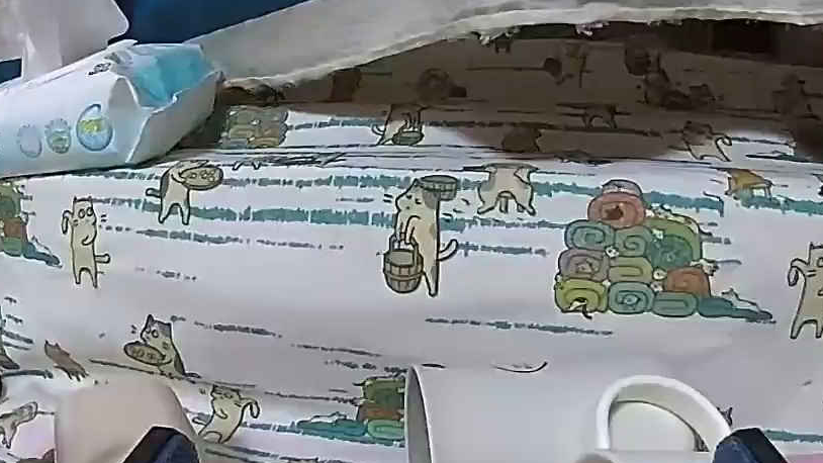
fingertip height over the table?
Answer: 0.119 meters
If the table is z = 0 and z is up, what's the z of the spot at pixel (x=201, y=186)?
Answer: 0.138 meters
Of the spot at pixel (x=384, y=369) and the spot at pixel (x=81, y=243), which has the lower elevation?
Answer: the spot at pixel (x=384, y=369)
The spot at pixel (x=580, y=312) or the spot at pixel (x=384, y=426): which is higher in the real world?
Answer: the spot at pixel (x=580, y=312)
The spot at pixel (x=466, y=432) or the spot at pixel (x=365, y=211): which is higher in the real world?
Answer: the spot at pixel (x=365, y=211)
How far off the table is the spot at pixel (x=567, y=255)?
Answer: 0.109 meters
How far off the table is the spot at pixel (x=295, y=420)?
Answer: 0.000 meters
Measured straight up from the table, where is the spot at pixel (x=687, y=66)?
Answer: 0.199 meters
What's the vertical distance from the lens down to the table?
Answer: 0.191 meters
